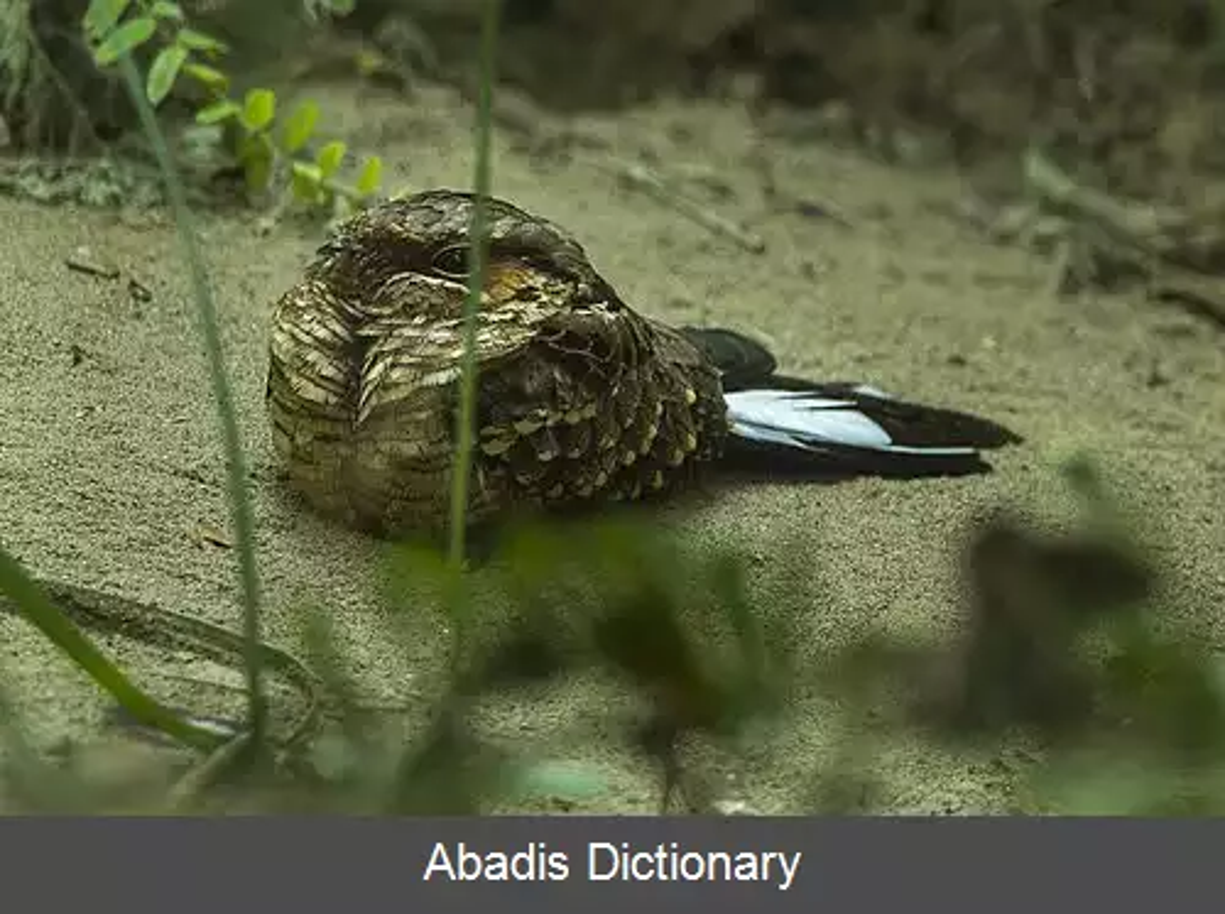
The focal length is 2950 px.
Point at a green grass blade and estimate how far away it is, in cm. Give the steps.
Location: (224, 410)
Opposite edges: (126, 57), (263, 743)
Size in the image = sqrt((263 - 126)^2 + (743 - 57)^2) = 700 px
Real size: about 16.0 cm
Distance from the camera = focal length * real size / size in the image = 2950 * 16.0 / 700 = 67.4 cm
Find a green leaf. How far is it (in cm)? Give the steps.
Location: (557, 780)
Opposite edges: (510, 778), (606, 785)
Size in the image = sqrt((606 - 510)^2 + (785 - 778)^2) = 96 px
Real size: about 1.9 cm
Distance from the camera = focal length * real size / size in the image = 2950 * 1.9 / 96 = 58.4 cm
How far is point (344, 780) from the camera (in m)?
0.552
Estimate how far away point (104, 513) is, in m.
0.724
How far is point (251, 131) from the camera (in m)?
0.914
